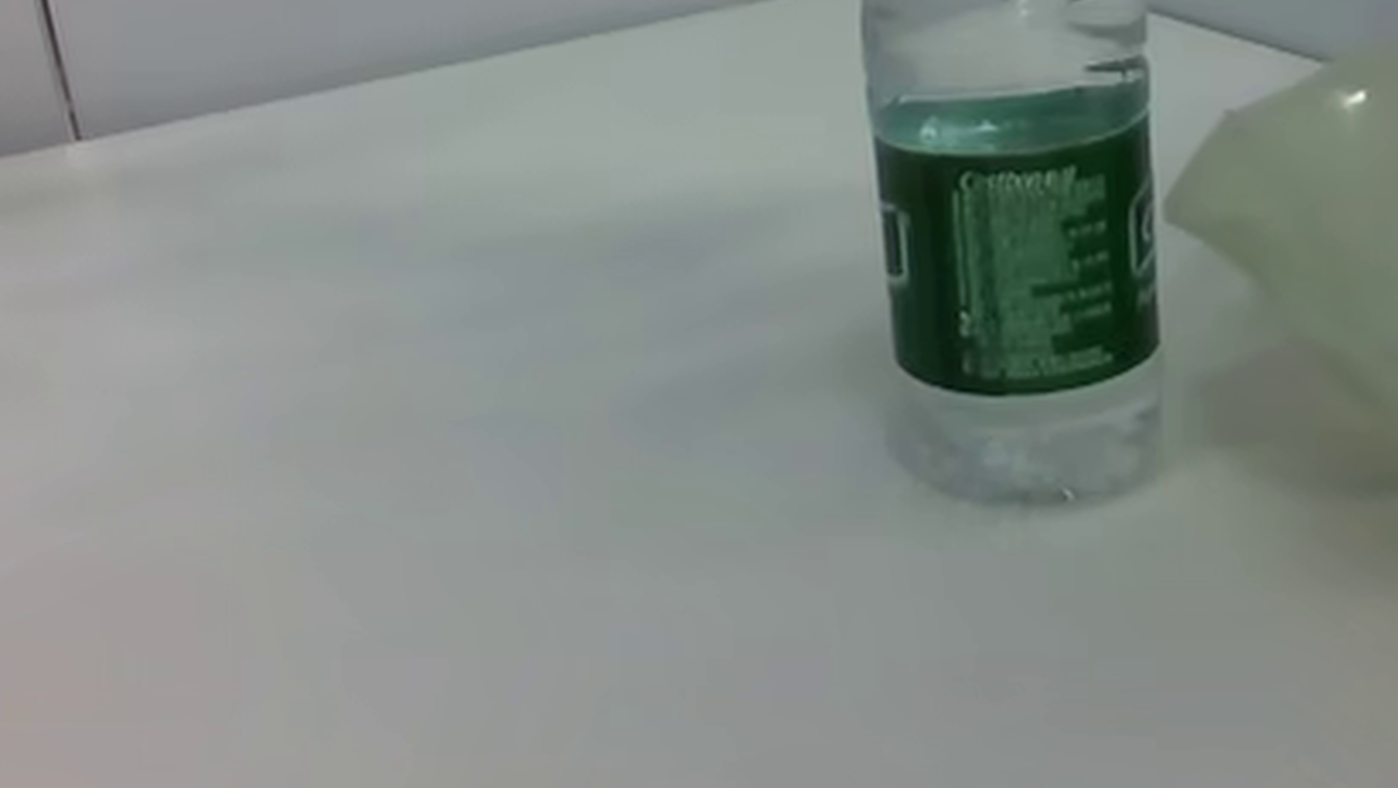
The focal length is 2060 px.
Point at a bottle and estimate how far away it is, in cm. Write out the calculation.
Pixel: (1007, 11)
Edges: (871, 85), (1147, 69)
Span in the image = √((1147 - 871)² + (85 - 69)²) = 276 px
Real span ≈ 5.7 cm
Depth = focal length × real span / span in the image = 2060 × 5.7 / 276 = 42.5 cm
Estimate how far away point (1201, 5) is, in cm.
80.6
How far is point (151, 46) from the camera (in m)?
0.828
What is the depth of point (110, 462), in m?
0.516
